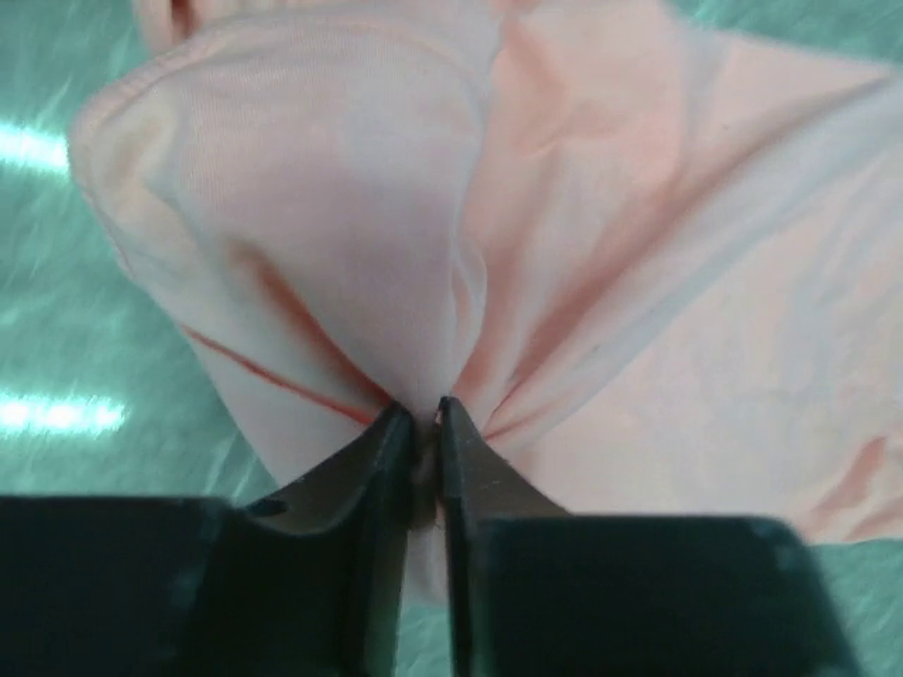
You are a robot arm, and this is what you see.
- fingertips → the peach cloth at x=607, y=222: 131 mm
